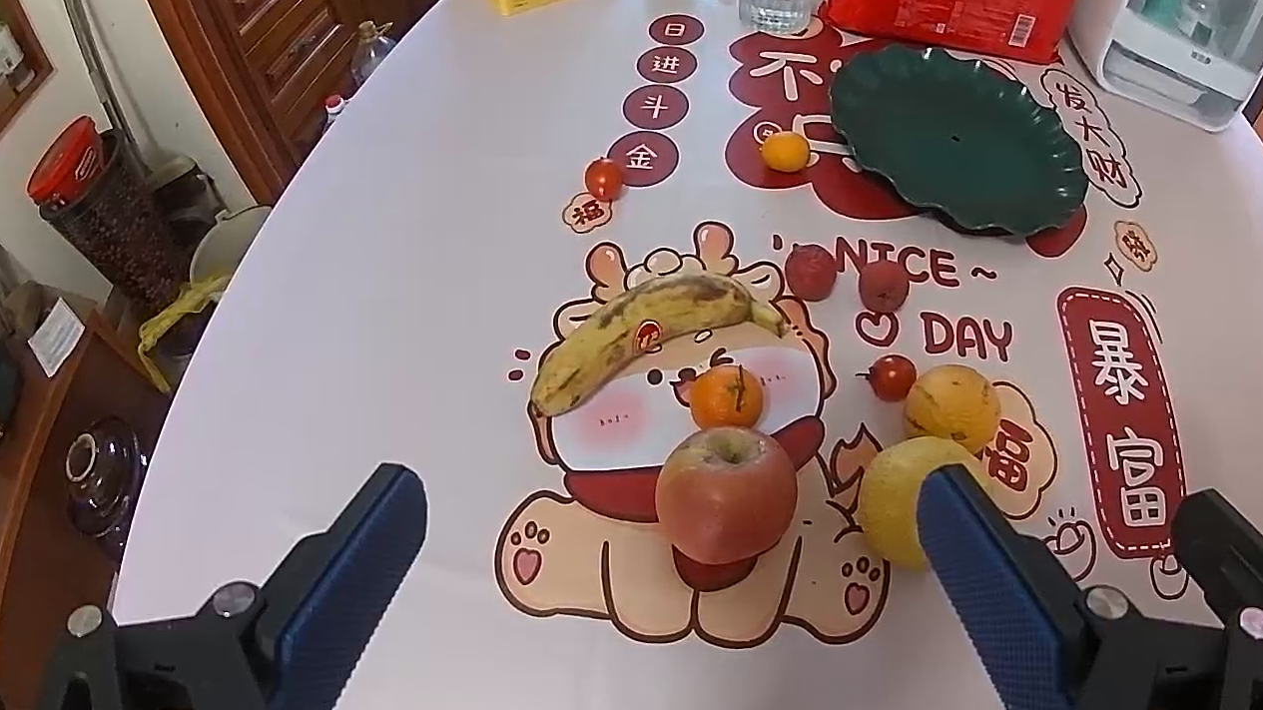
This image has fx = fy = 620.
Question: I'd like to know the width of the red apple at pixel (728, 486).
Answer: 6.6 cm.

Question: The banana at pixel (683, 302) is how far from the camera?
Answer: 35.2 cm.

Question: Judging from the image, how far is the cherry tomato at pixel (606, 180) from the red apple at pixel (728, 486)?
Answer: 24.2 cm.

